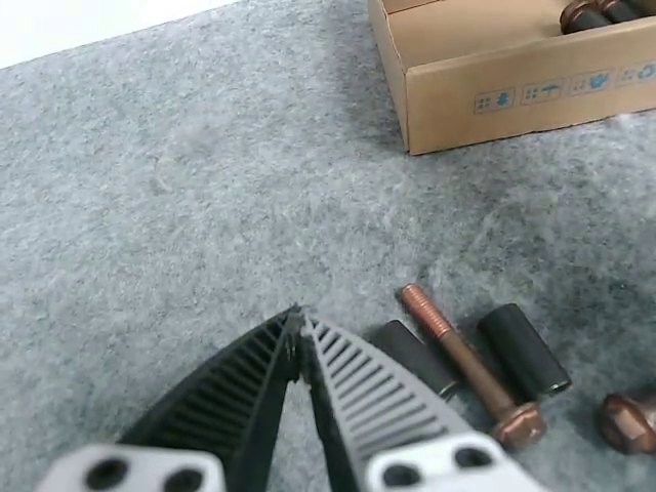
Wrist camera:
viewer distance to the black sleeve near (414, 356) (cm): 17.2
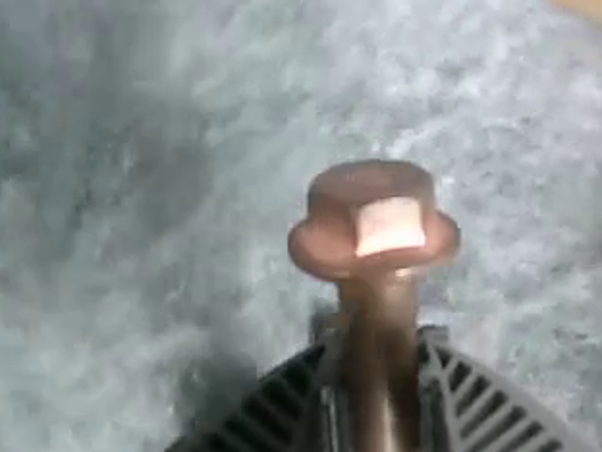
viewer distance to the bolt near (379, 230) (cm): 10.9
